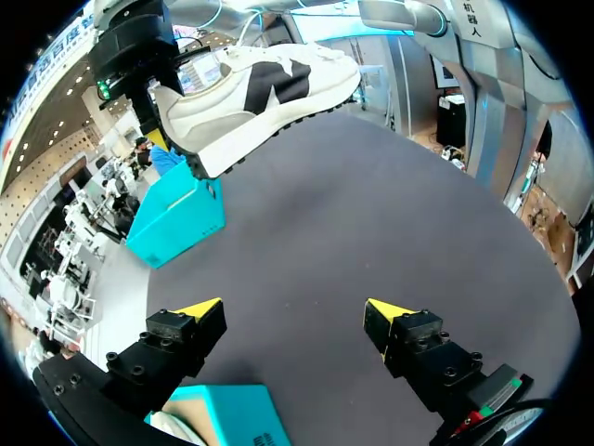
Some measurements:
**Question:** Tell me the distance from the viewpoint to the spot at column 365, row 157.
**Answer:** 53 centimeters

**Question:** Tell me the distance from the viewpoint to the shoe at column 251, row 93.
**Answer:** 16 centimeters

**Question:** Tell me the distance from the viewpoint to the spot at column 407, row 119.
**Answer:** 158 centimeters

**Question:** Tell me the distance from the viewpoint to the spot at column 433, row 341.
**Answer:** 5 centimeters

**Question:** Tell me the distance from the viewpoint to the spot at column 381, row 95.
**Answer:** 215 centimeters

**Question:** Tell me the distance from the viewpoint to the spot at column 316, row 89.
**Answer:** 19 centimeters

